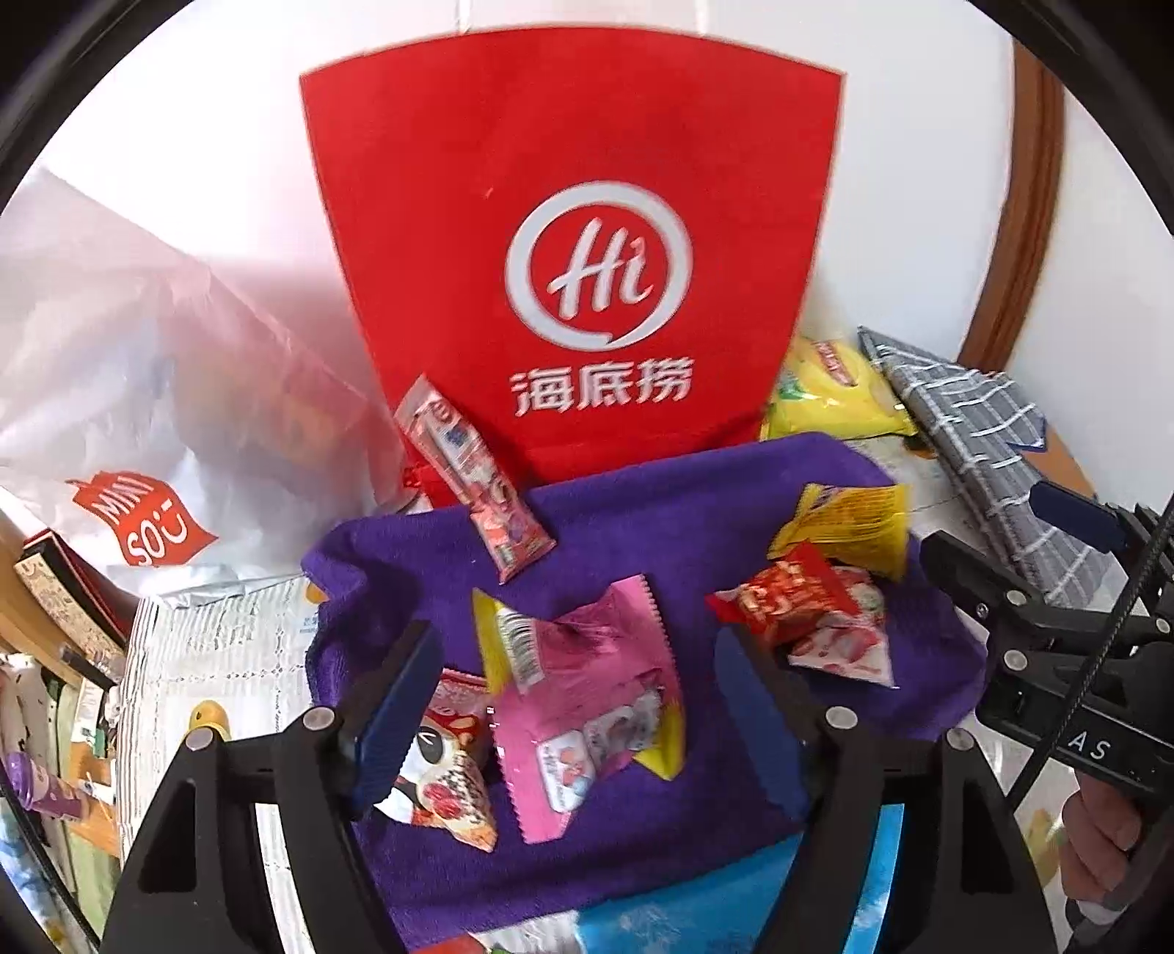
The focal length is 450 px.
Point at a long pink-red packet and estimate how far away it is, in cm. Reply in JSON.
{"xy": [473, 474], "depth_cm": 20.9}
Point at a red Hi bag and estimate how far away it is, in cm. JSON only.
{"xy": [571, 243], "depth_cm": 16.8}
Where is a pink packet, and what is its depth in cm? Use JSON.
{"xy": [587, 689], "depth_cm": 15.3}
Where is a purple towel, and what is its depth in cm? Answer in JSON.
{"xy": [660, 500], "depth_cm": 27.5}
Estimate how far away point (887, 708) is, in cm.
18.4
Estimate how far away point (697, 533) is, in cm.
26.9
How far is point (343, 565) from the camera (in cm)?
21.1
